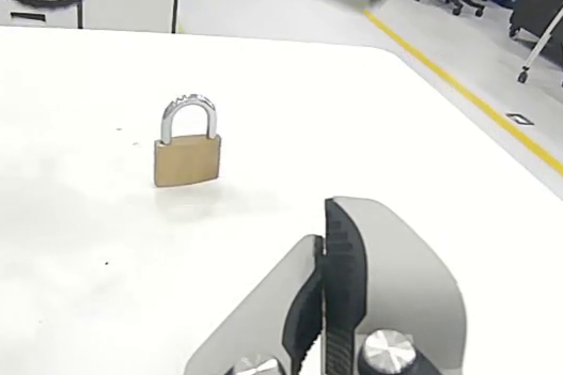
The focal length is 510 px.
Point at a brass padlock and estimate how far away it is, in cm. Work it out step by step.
Location: (183, 161)
Edge pixels: (157, 140), (220, 140)
Size in the image = 220 - 157 = 63 px
True size ~ 4.2 cm
Depth = focal length * true size / size in the image = 510 * 4.2 / 63 = 34.0 cm
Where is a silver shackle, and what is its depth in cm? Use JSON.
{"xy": [212, 110], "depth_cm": 33.9}
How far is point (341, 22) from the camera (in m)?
3.084
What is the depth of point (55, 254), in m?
0.278
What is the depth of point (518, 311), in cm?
31.0
